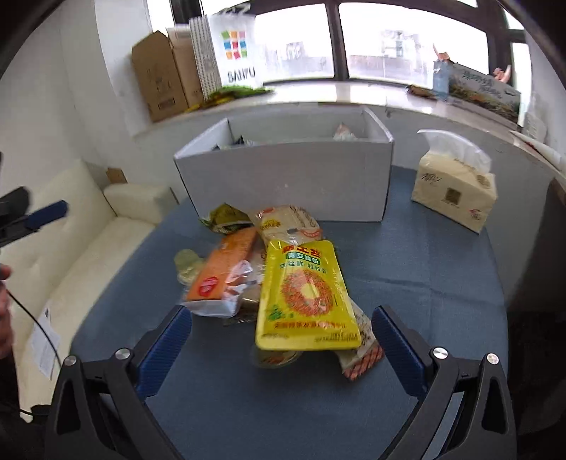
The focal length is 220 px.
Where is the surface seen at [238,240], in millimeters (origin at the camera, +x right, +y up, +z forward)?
(-50, 5, 265)

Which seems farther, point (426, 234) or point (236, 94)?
point (236, 94)

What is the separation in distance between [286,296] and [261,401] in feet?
0.33

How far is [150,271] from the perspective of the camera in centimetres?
29.0

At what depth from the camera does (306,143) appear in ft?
0.74

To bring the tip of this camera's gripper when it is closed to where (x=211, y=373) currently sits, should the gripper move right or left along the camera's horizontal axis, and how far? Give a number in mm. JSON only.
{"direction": "left", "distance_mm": 67}

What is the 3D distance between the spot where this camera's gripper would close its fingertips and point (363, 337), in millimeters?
94

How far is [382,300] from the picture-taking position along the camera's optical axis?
20.6 cm

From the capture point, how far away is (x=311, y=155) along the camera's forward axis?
23.5cm

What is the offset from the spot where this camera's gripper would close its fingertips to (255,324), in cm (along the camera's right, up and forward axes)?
(-2.5, -4.6, 8.4)

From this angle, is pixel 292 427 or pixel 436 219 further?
pixel 436 219

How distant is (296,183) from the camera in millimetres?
267

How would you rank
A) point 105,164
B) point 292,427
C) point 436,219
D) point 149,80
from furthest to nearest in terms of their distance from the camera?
point 105,164, point 149,80, point 436,219, point 292,427

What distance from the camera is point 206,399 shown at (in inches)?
6.35

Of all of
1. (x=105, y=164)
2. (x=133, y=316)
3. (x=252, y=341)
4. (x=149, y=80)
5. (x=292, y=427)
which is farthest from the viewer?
(x=105, y=164)

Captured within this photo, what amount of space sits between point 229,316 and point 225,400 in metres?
0.09

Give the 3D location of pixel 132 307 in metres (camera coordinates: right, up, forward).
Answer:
(-0.207, -0.088, 0.248)

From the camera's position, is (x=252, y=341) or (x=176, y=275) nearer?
(x=252, y=341)

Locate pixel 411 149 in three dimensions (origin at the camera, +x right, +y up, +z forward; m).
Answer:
(0.271, 0.196, 0.355)

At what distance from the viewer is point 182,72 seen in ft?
1.80

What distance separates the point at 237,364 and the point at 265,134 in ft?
1.36

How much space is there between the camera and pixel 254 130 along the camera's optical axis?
413mm

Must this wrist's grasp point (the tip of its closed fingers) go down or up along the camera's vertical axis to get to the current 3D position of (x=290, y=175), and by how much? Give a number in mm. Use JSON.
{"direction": "up", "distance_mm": 123}

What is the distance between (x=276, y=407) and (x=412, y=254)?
23.1cm

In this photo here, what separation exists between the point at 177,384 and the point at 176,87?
0.88 m

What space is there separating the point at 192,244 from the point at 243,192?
0.367ft

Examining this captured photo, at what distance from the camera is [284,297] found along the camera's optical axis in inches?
6.97
